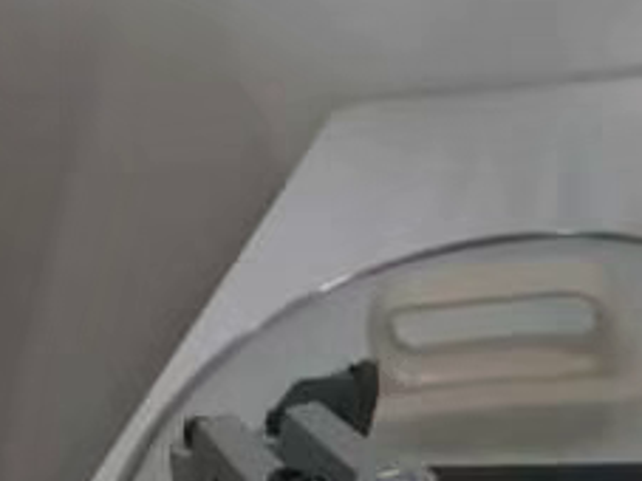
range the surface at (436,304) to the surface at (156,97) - 48 centimeters
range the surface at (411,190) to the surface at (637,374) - 25 centimeters
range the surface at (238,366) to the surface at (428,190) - 17 centimeters
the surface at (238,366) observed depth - 43 centimeters
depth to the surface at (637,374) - 31 centimeters
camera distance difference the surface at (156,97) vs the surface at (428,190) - 20 centimeters
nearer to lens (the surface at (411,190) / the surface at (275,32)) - The surface at (411,190)
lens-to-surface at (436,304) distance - 31 centimeters
